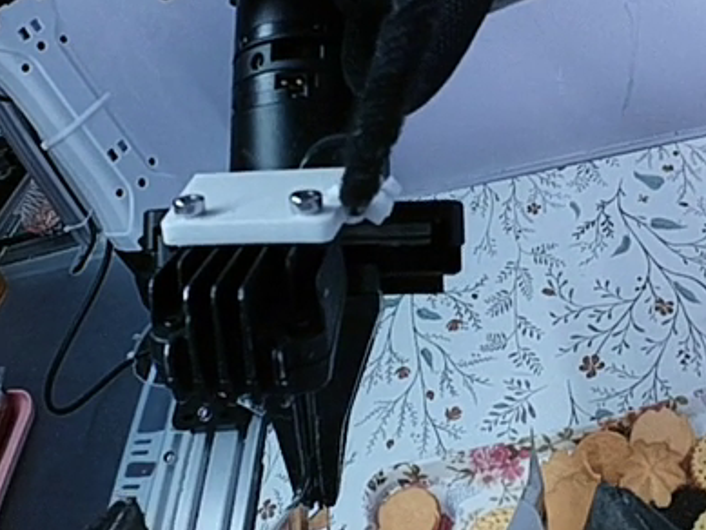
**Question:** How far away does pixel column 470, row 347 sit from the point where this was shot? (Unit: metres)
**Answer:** Its depth is about 0.466 metres.

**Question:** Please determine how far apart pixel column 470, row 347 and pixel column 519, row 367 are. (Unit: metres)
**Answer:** Estimated: 0.044 metres.

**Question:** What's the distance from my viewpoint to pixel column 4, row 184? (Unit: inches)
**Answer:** Around 44.4 inches.

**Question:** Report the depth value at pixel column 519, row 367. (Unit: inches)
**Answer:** Roughly 17.2 inches.

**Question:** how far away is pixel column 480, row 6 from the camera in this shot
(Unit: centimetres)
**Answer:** Somewhere near 15.2 centimetres.

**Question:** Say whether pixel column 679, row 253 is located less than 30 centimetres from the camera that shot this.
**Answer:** No

